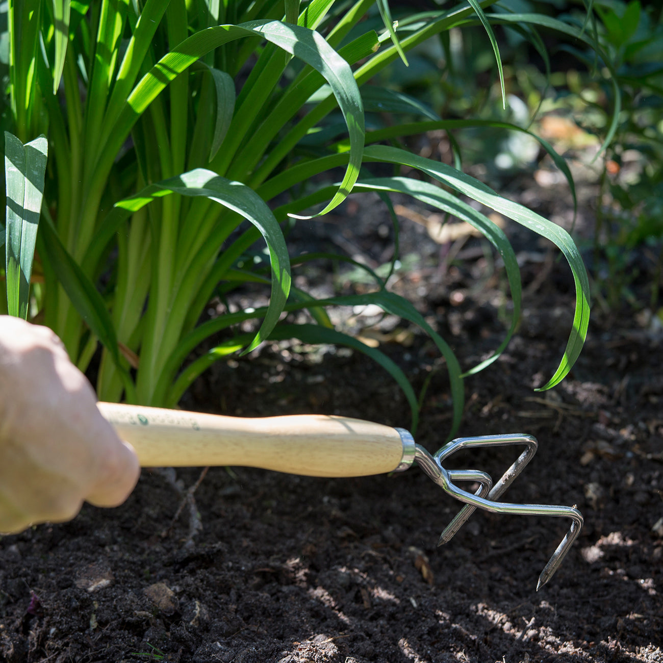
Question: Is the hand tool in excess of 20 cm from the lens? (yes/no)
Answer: yes

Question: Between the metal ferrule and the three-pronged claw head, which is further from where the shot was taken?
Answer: the three-pronged claw head

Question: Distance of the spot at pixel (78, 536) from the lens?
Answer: approximately 61.3 cm

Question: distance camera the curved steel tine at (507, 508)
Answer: approximately 51.7 cm

